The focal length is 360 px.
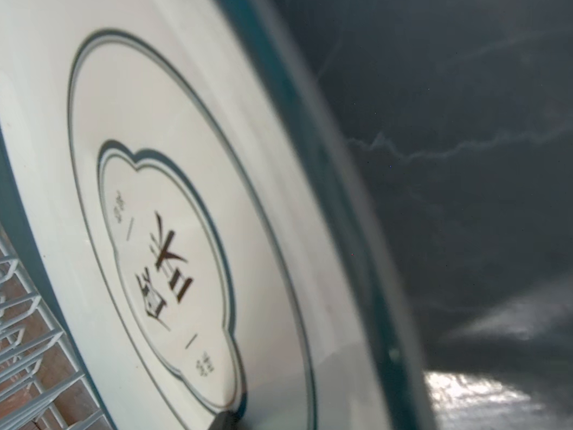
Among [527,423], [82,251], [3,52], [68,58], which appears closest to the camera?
[527,423]

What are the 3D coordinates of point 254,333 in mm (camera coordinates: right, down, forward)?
(-7, 26, 87)

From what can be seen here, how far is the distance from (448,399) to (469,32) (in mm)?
84

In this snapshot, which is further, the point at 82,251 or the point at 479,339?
the point at 82,251

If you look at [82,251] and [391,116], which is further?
[82,251]

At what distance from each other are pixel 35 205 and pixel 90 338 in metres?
0.061

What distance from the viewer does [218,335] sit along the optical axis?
0.097m

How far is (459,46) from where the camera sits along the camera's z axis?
6.6 centimetres

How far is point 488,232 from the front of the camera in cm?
7.4

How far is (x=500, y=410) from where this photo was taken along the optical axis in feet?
0.280

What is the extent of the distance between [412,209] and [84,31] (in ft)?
0.284

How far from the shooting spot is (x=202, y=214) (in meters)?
0.086

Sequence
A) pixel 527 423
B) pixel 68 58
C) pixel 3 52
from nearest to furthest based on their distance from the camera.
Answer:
pixel 527 423
pixel 68 58
pixel 3 52

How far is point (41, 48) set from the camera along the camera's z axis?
4.33 inches

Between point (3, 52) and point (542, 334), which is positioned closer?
point (542, 334)

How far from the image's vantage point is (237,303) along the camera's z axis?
0.289ft

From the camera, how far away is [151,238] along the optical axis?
10.6 cm

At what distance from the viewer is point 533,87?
6.1cm

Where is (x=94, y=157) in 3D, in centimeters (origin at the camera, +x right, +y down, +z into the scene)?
(-5.8, -1.6, 11.5)

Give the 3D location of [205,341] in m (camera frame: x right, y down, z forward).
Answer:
(-0.022, 0.033, 0.102)

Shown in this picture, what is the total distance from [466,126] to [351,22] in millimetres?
32
